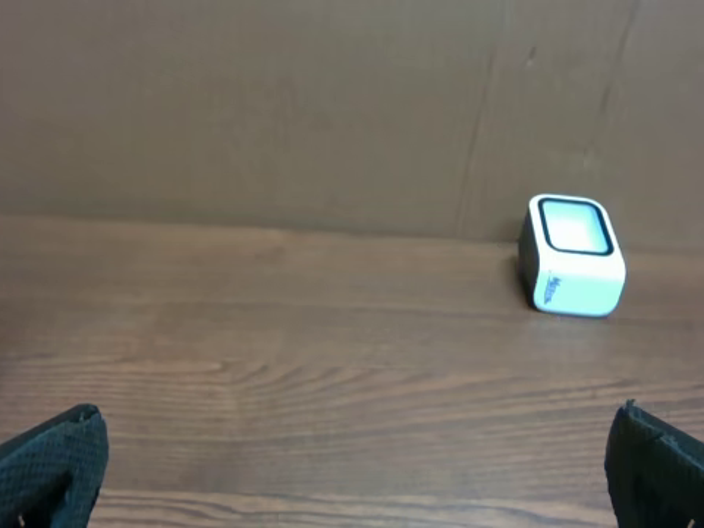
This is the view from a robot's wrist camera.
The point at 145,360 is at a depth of 0.410 m.
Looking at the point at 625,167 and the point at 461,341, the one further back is the point at 625,167.
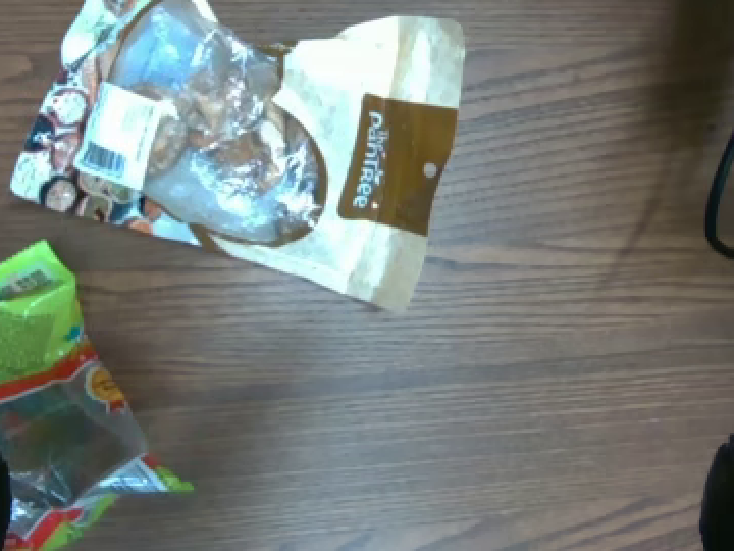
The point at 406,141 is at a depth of 0.367 m.
